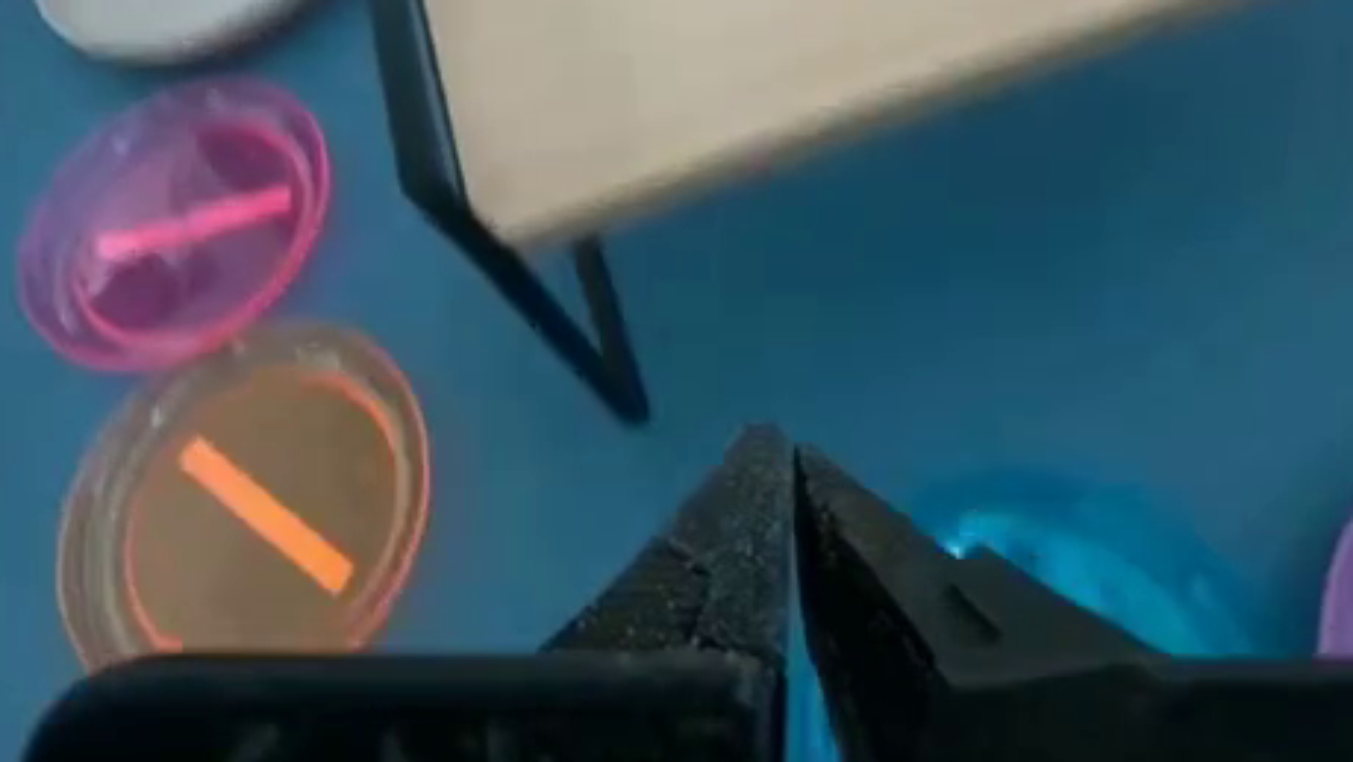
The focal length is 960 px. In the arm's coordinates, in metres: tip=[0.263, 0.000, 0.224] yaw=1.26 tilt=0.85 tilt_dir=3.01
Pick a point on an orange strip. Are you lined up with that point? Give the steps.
Orange strip: at (210, 466)
Spot straight below the gripper: (860, 671)
Offset right in the image ≈ -0.259 m
Offset up in the image ≈ 0.083 m
Image right, in the arm's axes = (cos(yaw), sin(yaw)) = (cos(1.26), sin(1.26)) = (0.306, 0.952)
Image up, in the arm's axes = (-sin(yaw), cos(yaw)) = (-0.952, 0.306)
Move = offset right × image right + offset up × image up = -0.259 × (0.306, 0.952) + 0.083 × (-0.952, 0.306) = (-0.158, -0.221) m
New position = tip + move = (0.263, 0.000) + (-0.158, -0.221) = (0.105, -0.221) m
Length of the move = √((-0.158)² + (-0.221)²) = 0.272 m
Lined up (within 0.02 m)? 0.272 ≥ 0.02, so no
